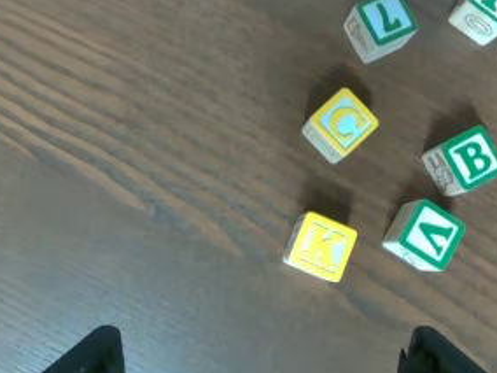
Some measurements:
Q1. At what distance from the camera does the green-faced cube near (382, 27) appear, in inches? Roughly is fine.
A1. 13 inches

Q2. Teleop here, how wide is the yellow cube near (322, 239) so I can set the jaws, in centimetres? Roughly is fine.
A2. 3 centimetres

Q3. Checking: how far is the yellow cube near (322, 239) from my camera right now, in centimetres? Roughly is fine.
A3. 31 centimetres

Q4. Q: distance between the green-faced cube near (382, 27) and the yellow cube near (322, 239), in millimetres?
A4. 129 millimetres

